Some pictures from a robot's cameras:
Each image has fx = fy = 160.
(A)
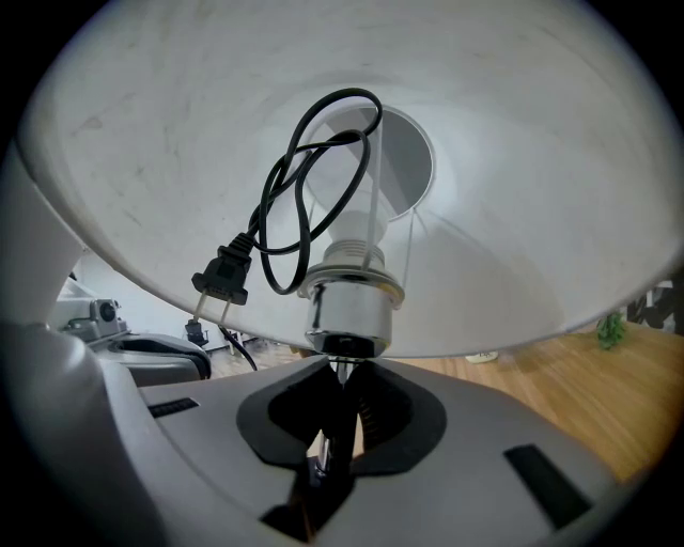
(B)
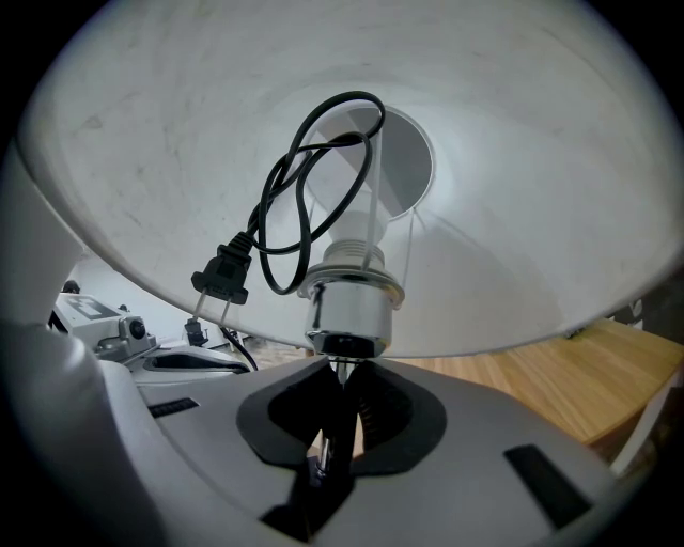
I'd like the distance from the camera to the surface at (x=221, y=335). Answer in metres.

4.68

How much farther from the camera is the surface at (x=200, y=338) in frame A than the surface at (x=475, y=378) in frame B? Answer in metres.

3.59

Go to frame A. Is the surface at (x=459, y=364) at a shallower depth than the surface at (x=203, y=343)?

Yep.

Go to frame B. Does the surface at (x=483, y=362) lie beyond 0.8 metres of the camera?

Nope.

